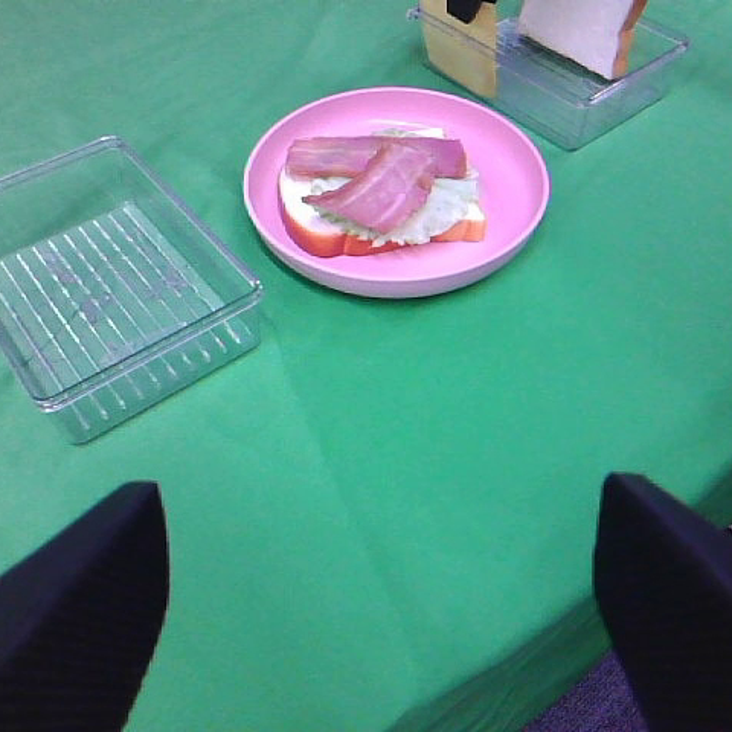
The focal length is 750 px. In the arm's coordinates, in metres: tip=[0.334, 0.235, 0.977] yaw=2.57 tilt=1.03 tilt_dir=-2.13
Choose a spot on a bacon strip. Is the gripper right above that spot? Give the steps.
Bacon strip: pixel (392, 186)
Going straight down, the gripper lands: below the picture
Offset right in the picture ≈ 0.011 m
Offset up in the picture ≈ 0.335 m
Picture right, in the arm's axes = (cos(yaw), sin(yaw)) = (cos(2.57), sin(2.57)) = (-0.841, 0.541)
Picture up, in the arm's axes = (-sin(yaw), cos(yaw)) = (-0.541, -0.841)
Move = offset right × picture right + offset up × picture up = 0.011 × (-0.841, 0.541) + 0.335 × (-0.541, -0.841) = (-0.190, -0.276) m
New position = tip + move = (0.334, 0.235) + (-0.190, -0.276) = (0.144, -0.041) m
Length of the move = √((-0.190)² + (-0.276)²) = 0.335 m
Lined up (within 0.02 m)? 0.335 ≥ 0.02, so no
